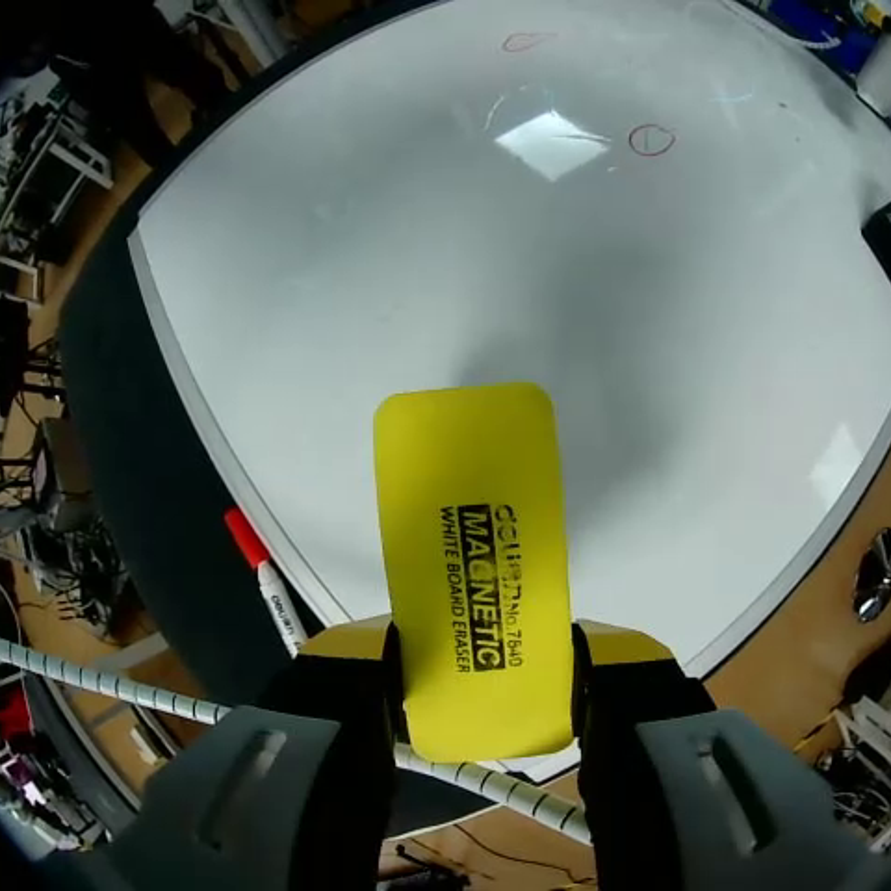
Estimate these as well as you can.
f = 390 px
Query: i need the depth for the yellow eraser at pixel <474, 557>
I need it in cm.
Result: Maybe 9.5 cm.
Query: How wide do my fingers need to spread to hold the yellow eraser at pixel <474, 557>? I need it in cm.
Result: It's about 4.6 cm across.
